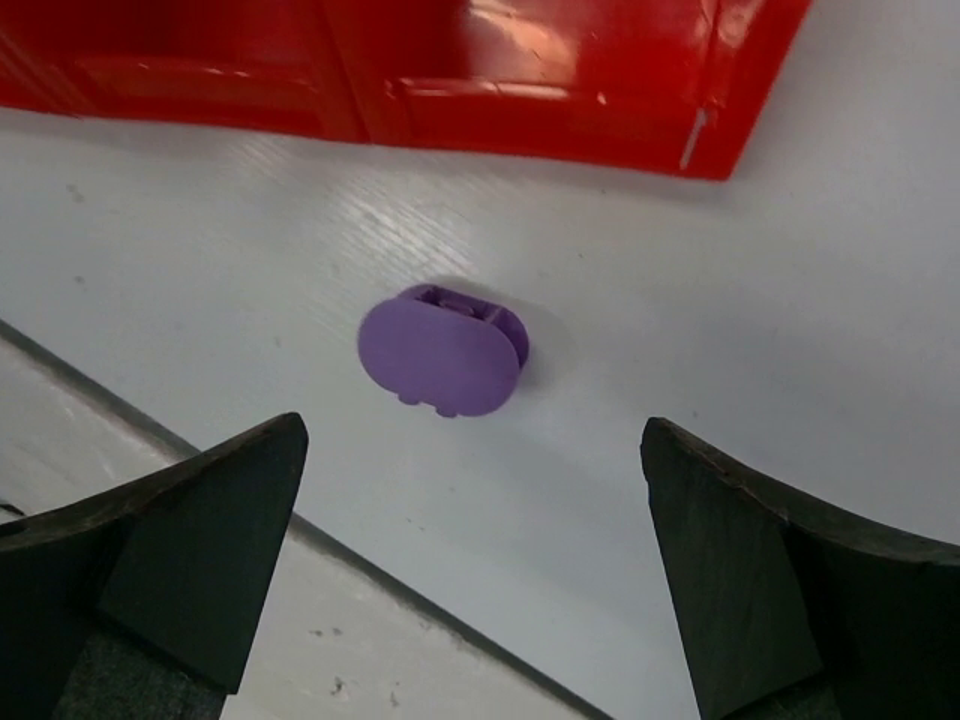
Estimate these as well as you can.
### how far ahead of the gripper tips is the red tray at column 525, row 90 along its axis
Give it in inches. Return JSON.
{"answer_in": 3.6}

### What's the lateral misalignment of the red tray at column 525, row 90 relative to the jaws? Give it in inches. Return JSON. Use signs: + is right.
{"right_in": 0.6}

